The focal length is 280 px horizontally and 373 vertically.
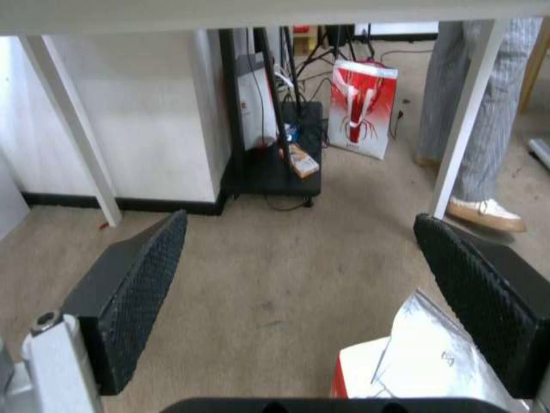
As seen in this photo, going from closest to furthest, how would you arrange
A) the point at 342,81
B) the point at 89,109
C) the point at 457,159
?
the point at 457,159 → the point at 89,109 → the point at 342,81

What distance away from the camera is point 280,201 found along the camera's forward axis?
3.800ft

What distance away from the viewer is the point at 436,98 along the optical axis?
3.703ft

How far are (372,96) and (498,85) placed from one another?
0.462 metres

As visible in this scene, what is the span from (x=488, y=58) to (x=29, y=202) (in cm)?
172.2

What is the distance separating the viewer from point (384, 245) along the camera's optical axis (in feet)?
3.222

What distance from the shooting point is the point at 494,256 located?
8.6 cm

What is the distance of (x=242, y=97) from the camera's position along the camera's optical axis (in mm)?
1087

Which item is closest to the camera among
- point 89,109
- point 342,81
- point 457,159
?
point 457,159

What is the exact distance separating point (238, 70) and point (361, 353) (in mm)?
907

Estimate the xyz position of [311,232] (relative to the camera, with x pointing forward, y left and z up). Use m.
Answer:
(1.039, -0.133, -0.070)

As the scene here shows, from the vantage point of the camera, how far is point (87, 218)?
45.60 inches

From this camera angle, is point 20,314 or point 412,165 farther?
point 412,165

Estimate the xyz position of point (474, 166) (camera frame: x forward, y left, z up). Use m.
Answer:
(0.946, -0.684, 0.106)

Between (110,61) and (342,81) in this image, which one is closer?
(110,61)

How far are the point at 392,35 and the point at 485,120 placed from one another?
2002 mm

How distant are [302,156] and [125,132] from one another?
0.683 metres

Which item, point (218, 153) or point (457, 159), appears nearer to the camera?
point (457, 159)

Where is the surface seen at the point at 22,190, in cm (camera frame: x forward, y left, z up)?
(121.0, 111.3, 5.6)

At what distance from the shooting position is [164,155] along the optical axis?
1023 mm

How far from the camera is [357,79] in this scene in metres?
1.231

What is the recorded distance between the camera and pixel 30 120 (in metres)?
1.029

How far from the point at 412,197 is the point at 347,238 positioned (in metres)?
0.350
